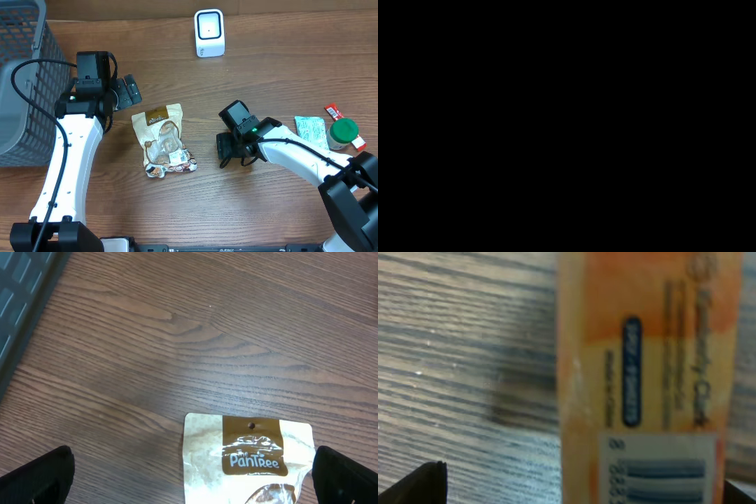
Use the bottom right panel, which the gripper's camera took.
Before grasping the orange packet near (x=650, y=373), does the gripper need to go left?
no

